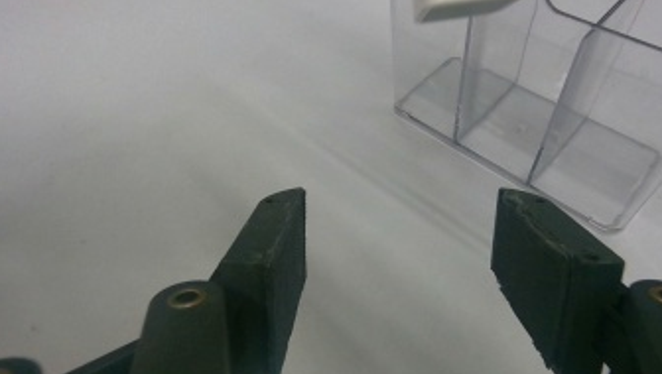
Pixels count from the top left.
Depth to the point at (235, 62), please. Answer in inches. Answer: About 11.1 inches from the camera.
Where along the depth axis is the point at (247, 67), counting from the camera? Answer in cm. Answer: Roughly 27.7 centimeters from the viewpoint.
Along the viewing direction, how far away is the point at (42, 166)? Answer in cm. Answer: It's 24.8 centimeters away.
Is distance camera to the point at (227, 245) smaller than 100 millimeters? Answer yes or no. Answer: No
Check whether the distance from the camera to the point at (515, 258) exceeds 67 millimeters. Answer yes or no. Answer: Yes
